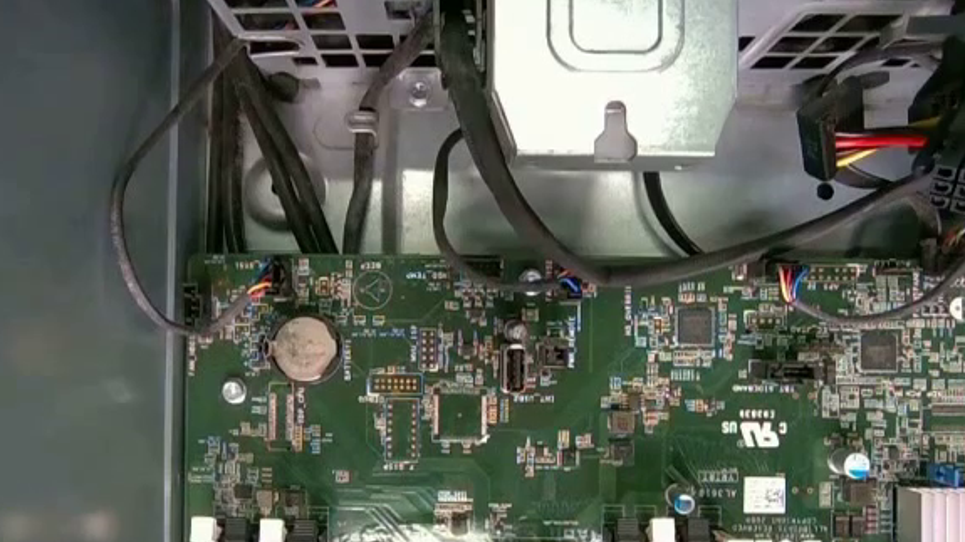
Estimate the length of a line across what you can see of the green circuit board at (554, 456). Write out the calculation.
Actual size ≈ 22.7 cm
Edges: (186, 411), (894, 498)
Size in the image = sqrt((894 - 186)^2 + (498 - 411)^2) = 713 px
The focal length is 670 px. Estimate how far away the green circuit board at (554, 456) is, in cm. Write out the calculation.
Distance from the camera = focal length * actual size / size in the image = 670 * 22.7 / 713 = 21.3 cm
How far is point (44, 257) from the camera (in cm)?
14.6
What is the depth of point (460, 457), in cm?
21.1
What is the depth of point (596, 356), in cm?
21.0
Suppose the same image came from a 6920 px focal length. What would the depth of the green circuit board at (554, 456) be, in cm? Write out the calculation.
Distance from the camera = focal length * actual size / size in the image = 6920 * 22.7 / 713 = 220.3 cm
